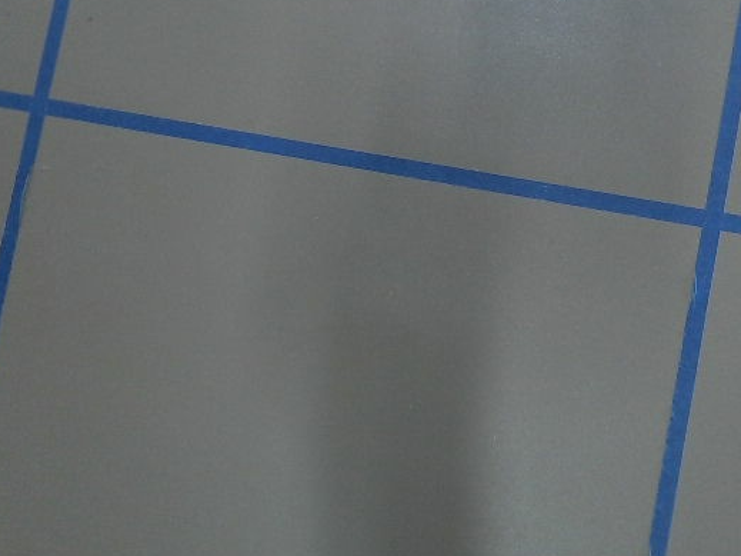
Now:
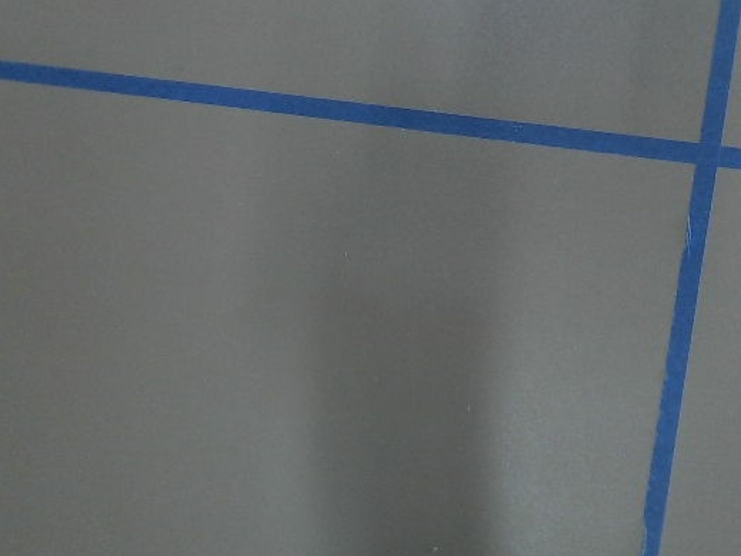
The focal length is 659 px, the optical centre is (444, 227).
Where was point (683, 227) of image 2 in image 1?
[689, 282]
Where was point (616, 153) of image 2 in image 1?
[632, 214]
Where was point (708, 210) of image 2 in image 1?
[711, 268]
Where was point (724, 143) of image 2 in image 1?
[727, 211]
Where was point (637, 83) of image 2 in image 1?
[652, 155]
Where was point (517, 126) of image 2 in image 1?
[547, 187]
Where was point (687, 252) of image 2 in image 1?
[692, 303]
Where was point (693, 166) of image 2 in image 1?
[699, 229]
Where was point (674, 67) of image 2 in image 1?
[684, 144]
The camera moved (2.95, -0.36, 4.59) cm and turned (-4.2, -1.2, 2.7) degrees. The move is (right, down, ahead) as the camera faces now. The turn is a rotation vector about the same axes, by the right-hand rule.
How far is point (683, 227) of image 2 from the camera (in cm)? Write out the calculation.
Match in image 1: (689, 282)
Lens distortion: small
Without the rotation = (689, 282) rotated by (4.2, 1.2, -2.7) degrees = (705, 222)
Shift in x = 705 - 683 = 22 px
Pixels from centre = 705 - 444 = 261 px
Depth = (focal length * move right - pixels from centre * move ahead) / shift = (659 * 2.95 - 261 * 4.59) / 22 = (1944.05 - 1197.99) / 22 = 746.06 / 22 = 33.9 cm
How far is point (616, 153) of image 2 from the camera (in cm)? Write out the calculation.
Match in image 1: (632, 214)
Lens distortion: small
Without the rotation = (632, 214) rotated by (4.2, 1.2, -2.7) degrees = (646, 156)
Shift in x = 646 - 616 = 30 px
Pixels from centre = 646 - 444 = 202 px
Depth = (focal length * move right - pixels from centre * move ahead) / shift = (659 * 2.95 - 202 * 4.59) / 30 = (1944.05 - 927.18) / 30 = 1016.87 / 30 = 33.9 cm
